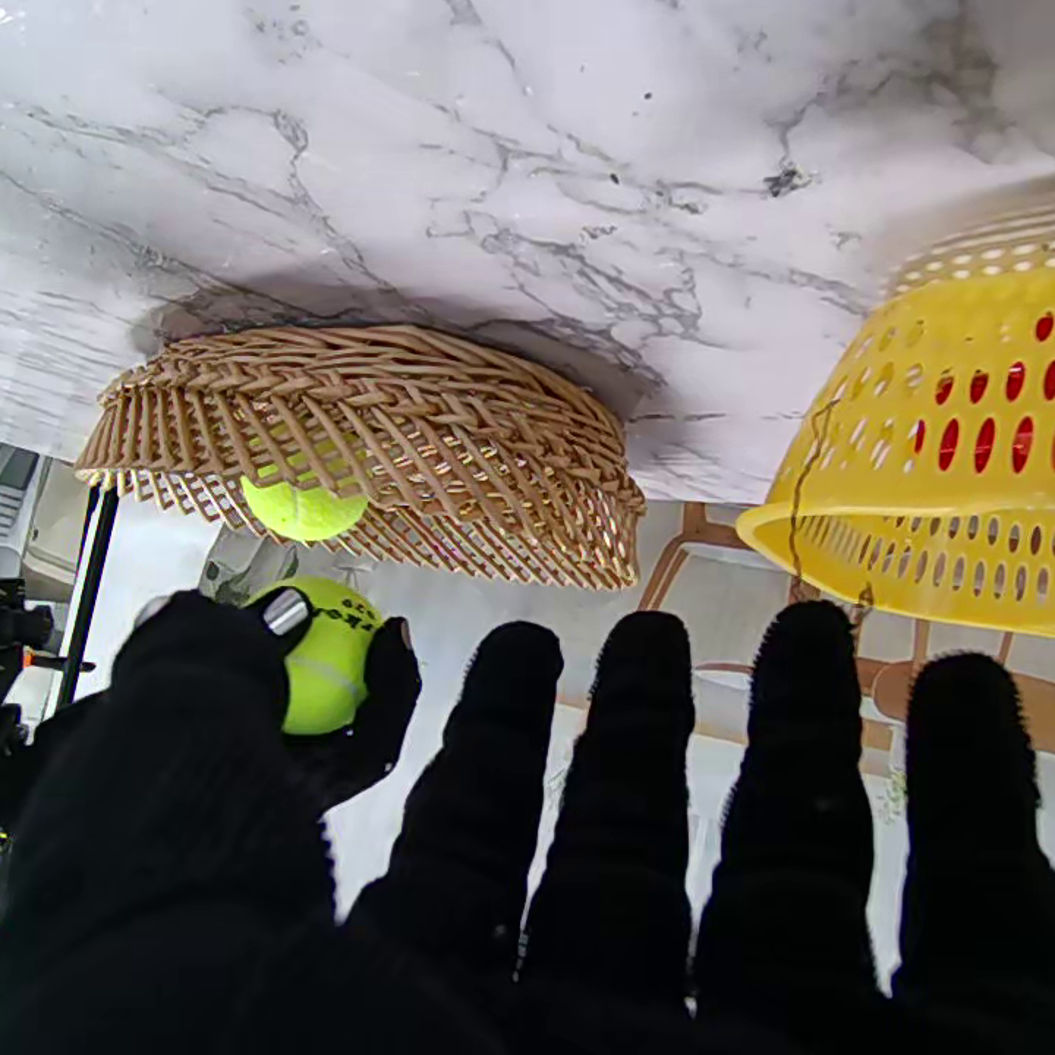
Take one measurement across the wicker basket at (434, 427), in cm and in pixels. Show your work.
Physical size ≈ 23.7 cm
Opposite edges: (112, 385), (639, 492)
Size in pixels = √((639 − 112)² + (492 − 385)²) = 538 px
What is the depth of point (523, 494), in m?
0.293
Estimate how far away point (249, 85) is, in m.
0.181
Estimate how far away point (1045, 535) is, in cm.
28.3
